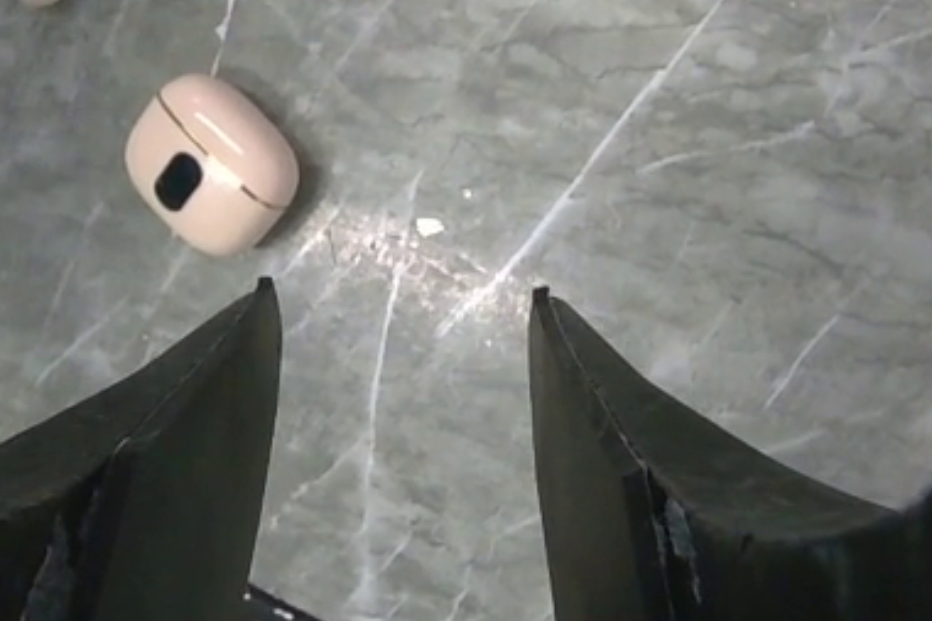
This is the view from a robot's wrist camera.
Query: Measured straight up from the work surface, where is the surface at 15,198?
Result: approx. 0.0 inches
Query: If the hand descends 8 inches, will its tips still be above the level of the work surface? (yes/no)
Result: no
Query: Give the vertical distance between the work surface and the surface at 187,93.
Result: approx. 0.8 inches
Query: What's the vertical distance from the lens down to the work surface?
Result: approx. 10.6 inches
